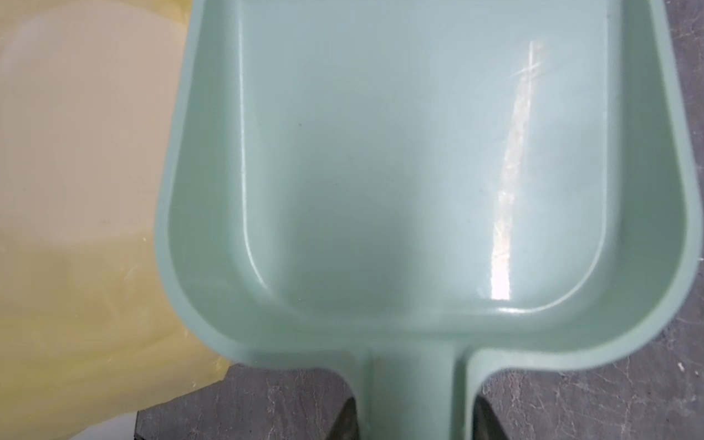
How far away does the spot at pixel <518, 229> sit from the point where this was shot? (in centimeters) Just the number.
10.8

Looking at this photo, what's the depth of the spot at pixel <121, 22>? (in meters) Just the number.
0.148

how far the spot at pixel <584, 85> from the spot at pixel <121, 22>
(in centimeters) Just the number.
16.3

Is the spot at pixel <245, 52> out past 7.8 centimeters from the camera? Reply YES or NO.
YES

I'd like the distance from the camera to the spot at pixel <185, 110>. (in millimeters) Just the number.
115

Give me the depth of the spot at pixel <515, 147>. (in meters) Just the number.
0.110

